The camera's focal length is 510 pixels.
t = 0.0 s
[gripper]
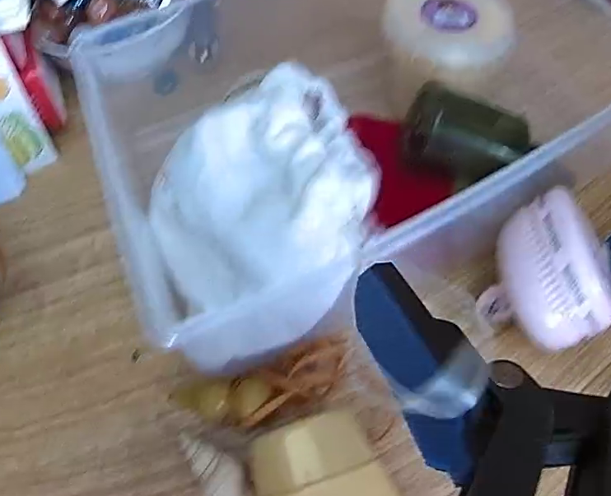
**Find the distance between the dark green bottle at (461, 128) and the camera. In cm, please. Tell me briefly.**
Somewhere near 20.7 centimetres.

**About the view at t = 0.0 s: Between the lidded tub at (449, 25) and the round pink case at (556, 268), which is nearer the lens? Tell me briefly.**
Looks like the round pink case.

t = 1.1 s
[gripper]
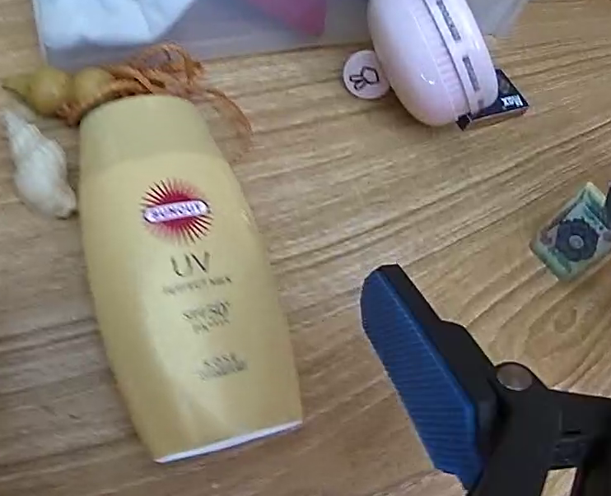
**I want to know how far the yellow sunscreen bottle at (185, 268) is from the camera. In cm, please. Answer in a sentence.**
The depth is 11.9 centimetres.

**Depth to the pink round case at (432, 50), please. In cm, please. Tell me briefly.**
Estimated at 16.1 centimetres.

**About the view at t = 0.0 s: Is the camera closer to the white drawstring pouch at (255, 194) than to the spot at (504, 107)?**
yep

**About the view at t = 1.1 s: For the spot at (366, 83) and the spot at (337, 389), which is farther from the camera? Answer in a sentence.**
The spot at (366, 83) is farther.

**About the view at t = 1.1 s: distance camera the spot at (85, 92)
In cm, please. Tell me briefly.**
Somewhere near 14.4 centimetres.

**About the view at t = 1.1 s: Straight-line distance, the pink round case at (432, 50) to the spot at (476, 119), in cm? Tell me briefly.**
About 6.1 centimetres apart.

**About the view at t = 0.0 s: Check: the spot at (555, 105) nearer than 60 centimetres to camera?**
yep

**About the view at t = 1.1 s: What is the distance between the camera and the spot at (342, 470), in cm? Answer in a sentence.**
Its depth is about 13.5 centimetres.

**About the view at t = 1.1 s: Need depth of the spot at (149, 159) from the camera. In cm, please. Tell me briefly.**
13.0 centimetres.

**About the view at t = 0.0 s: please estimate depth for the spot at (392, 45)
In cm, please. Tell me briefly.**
Roughly 22.1 centimetres.

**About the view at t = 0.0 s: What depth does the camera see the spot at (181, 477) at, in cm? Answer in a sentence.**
The spot at (181, 477) sits about 18.4 centimetres away.

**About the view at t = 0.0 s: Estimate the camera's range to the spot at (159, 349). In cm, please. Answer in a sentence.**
It's 21.1 centimetres away.

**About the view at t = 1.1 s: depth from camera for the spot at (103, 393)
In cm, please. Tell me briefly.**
Maybe 12.3 centimetres.

